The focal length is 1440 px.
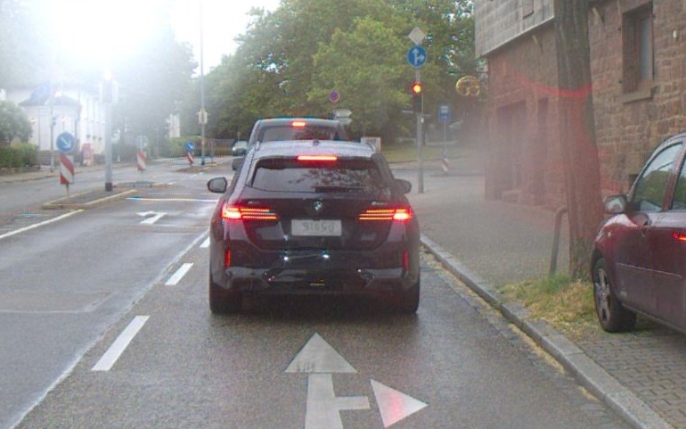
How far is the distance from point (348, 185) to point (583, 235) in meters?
2.28

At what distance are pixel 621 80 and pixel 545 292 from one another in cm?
1022

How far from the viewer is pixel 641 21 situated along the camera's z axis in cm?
2230

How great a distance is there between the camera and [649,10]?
21.7 meters

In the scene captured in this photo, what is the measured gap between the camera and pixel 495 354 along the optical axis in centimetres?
1034

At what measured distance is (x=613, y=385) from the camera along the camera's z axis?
349 inches

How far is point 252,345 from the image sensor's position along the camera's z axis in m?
10.9

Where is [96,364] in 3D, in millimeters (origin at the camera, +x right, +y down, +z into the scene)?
(-1689, 977, 9917)

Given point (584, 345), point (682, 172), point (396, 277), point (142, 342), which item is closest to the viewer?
point (682, 172)

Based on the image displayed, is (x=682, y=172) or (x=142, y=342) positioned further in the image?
(x=142, y=342)

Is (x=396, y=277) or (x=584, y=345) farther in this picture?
(x=396, y=277)

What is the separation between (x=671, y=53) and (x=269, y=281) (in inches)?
386

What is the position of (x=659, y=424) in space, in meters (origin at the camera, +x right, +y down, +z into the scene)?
(1.74, 1.09, 7.97)

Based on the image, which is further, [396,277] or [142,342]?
[396,277]

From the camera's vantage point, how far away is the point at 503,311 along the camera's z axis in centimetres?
1316

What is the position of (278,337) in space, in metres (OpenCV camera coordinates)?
(-0.55, 1.00, 12.27)

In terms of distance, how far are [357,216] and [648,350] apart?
3.14 m

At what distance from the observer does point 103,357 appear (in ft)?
34.3

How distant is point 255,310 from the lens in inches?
487

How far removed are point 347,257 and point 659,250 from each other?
162 inches

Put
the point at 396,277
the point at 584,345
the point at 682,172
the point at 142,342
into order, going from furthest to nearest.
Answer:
the point at 396,277, the point at 142,342, the point at 584,345, the point at 682,172

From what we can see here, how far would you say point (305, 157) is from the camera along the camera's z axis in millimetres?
12243

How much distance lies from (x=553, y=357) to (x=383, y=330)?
78.5 inches
